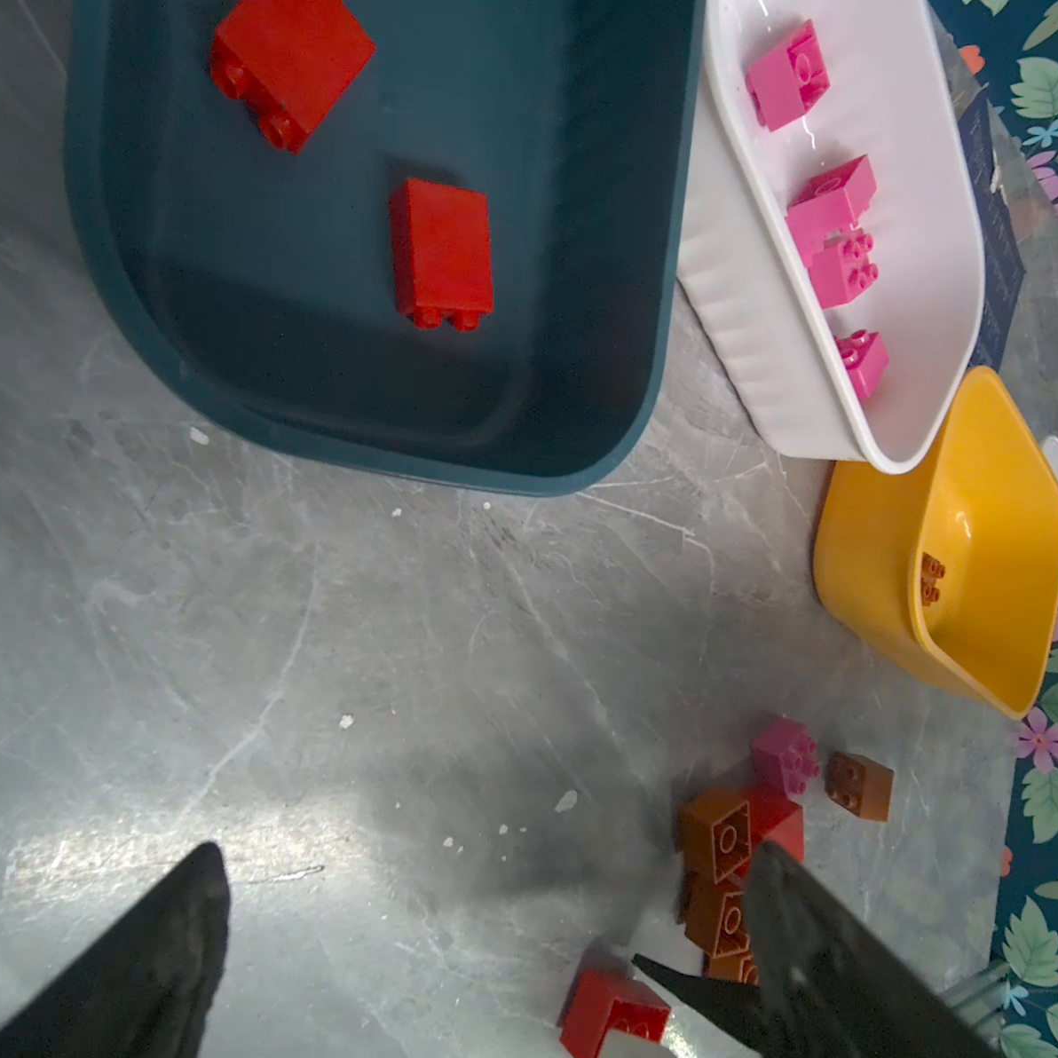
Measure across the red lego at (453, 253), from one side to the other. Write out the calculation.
True size ≈ 3.4 cm
Opposite edges: (394, 257), (490, 251)
Size in pixels = √((490 − 394)² + (257 − 251)²) = 96 px
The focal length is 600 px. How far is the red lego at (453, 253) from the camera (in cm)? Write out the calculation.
Distance from the camera = focal length × true size ÷ size in pixels = 600 × 3.4 ÷ 96 = 21.2 cm
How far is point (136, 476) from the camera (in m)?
0.17
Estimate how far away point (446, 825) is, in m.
0.24
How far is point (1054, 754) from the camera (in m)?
0.63
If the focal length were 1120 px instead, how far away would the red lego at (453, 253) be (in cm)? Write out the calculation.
Distance from the camera = focal length × true size ÷ size in pixels = 1120 × 3.4 ÷ 96 = 39.7 cm
